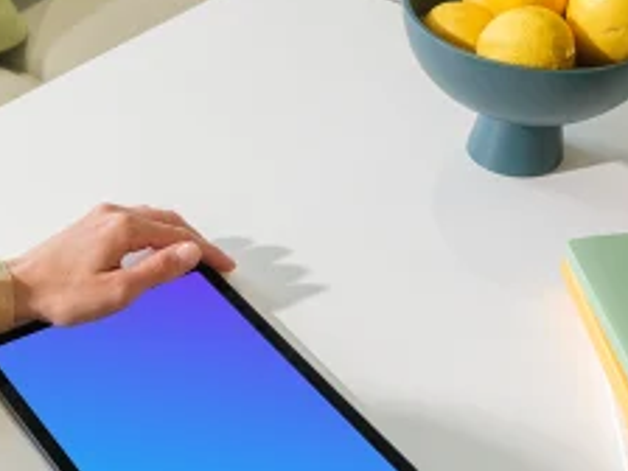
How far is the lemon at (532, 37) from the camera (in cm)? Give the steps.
Opposite edges: (477, 38), (575, 48)
Actual size ≈ 7.6 cm
Size in the image = √((575 − 477)² + (48 − 38)²) = 99 px
Focal length ≈ 1310 px
Depth = focal length × actual size / size in the image = 1310 × 7.6 / 99 = 100.6 cm
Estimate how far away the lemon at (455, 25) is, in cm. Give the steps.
Opposite edges: (425, 16), (477, 45)
Actual size ≈ 4.8 cm
Size in the image = √((477 − 425)² + (45 − 16)²) = 60 px
Depth = focal length × actual size / size in the image = 1310 × 4.8 / 60 = 104.8 cm
